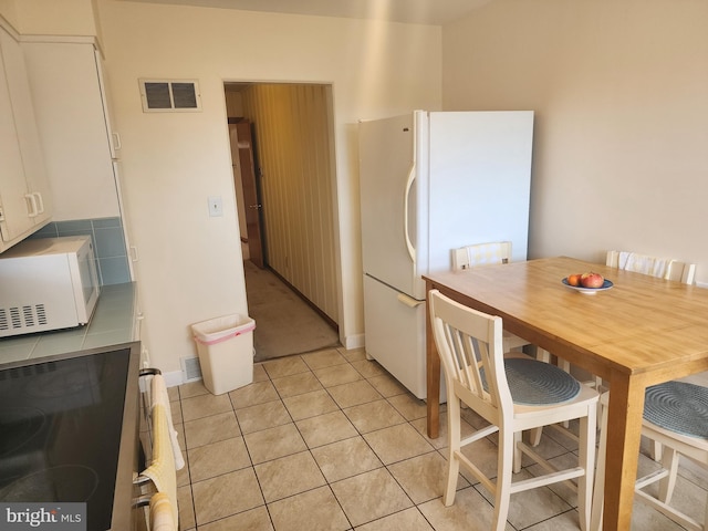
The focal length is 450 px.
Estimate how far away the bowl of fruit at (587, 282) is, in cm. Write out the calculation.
Endpoints: (562, 283), (613, 283)
Actual size ≈ 21.9 cm
Size in pixels = 613 - 562 = 51 px
Depth = focal length · actual size / size in pixels = 450 · 21.9 / 51 = 193.2 cm
